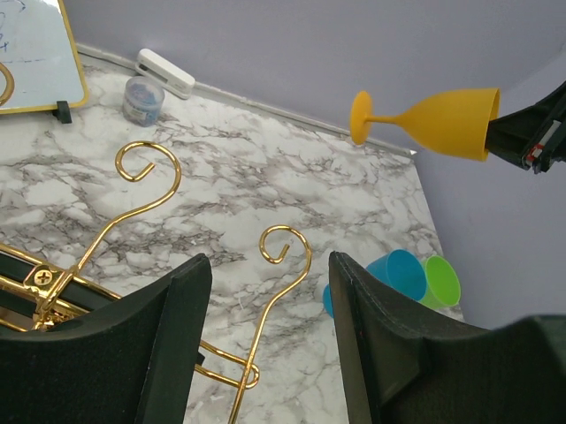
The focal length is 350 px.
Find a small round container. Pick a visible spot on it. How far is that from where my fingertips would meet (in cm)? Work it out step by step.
Where the fingertips would meet: at (269, 259), depth ≈ 14.9 cm
Small round container: at (144, 96), depth ≈ 54.2 cm
Ahead = object depth - fingertip depth = 54.2 - 14.9 = 39.3 cm
Right of the fingertips ≈ -21.6 cm
Down from the fingertips ≈ -20.8 cm
Straight-line distance = √(ahead² + right² + down²) = √(39.3² + (-21.6)² + (-20.8)²) = 49.4 cm
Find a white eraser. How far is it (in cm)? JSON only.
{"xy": [152, 65], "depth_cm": 60.4}
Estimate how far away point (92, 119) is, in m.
0.534
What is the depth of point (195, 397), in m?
0.449
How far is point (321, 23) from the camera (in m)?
0.610
